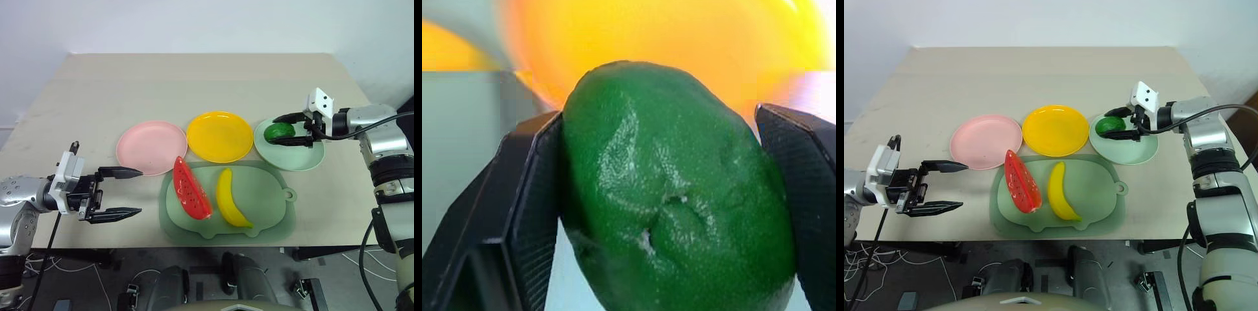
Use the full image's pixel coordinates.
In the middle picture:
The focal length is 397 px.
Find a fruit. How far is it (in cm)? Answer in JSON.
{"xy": [674, 200], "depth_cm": 7.0}
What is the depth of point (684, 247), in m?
0.067
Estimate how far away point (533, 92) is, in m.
0.201
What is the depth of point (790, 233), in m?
0.075
